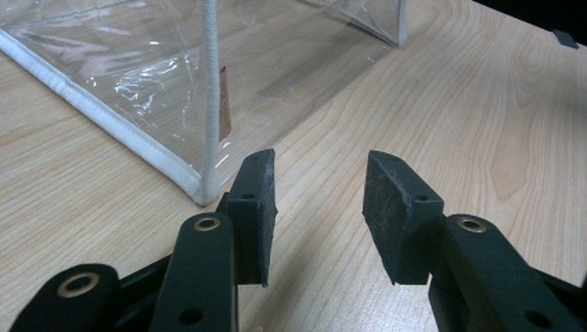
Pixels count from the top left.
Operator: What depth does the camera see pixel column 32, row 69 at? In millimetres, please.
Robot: Looks like 176 millimetres.
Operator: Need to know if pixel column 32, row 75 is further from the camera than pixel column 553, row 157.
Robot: nope
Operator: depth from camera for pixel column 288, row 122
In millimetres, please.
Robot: Close to 190 millimetres.
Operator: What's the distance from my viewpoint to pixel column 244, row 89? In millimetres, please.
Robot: It's roughly 204 millimetres from the lens.
